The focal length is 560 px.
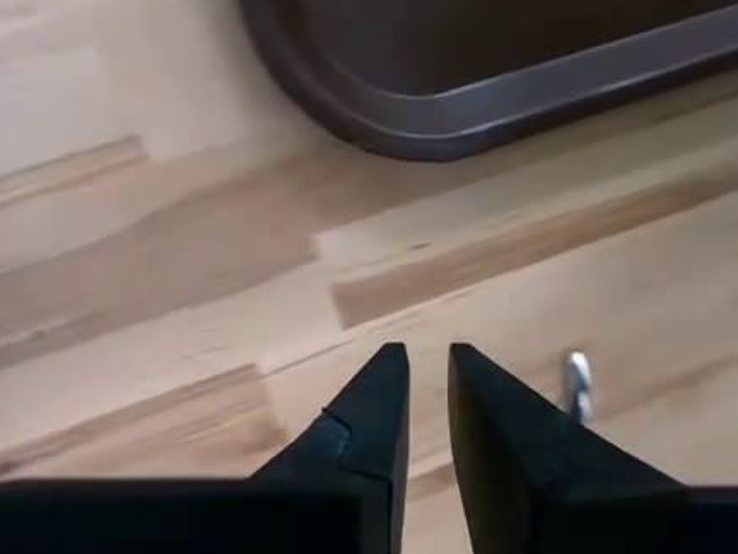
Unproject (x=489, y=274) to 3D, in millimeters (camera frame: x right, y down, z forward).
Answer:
(54, -1, 245)

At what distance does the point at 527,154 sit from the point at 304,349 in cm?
12.5

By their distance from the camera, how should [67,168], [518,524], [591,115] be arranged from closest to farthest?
1. [518,524]
2. [67,168]
3. [591,115]

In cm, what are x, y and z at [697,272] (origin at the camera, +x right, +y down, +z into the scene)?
(16.2, -0.2, 26.7)

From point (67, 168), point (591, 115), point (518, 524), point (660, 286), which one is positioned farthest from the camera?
point (660, 286)

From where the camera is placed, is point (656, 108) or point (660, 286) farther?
point (660, 286)

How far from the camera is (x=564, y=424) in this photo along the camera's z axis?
0.07 metres

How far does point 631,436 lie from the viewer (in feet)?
0.96

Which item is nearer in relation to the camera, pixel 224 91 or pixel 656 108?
pixel 224 91

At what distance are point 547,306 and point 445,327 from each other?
0.05m

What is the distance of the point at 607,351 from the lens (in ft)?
0.89

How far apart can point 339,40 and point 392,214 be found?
6.9 centimetres

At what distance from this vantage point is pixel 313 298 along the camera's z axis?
0.760 feet

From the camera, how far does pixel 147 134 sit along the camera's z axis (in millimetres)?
199

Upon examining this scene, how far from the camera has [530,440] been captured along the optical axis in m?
0.07

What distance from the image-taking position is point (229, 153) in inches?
8.14

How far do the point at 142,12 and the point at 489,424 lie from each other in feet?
0.59

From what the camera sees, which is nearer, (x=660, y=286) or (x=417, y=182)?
(x=417, y=182)

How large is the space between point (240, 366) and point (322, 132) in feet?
0.34

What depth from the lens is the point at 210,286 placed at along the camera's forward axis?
22.1cm

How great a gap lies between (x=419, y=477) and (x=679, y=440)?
0.495 feet

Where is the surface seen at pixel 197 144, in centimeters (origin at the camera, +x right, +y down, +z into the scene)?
(-6.3, -4.8, 20.3)

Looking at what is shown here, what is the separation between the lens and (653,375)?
0.28 metres
